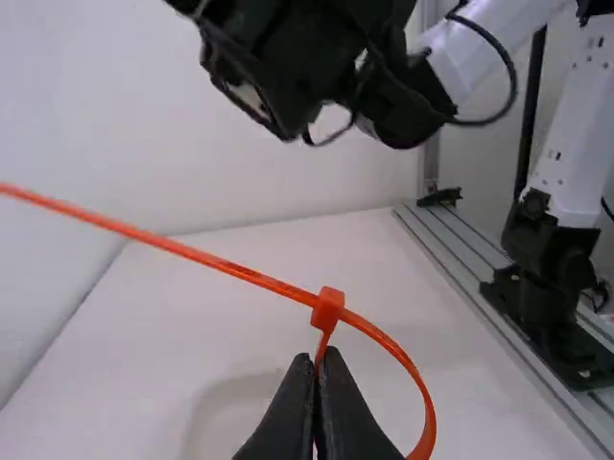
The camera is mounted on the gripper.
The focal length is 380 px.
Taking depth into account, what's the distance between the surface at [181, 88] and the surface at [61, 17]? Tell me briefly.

About 25.1 cm.

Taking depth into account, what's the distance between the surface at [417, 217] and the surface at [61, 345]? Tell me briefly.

About 70.6 cm.

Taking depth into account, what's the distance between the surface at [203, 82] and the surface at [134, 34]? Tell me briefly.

About 15.9 cm.

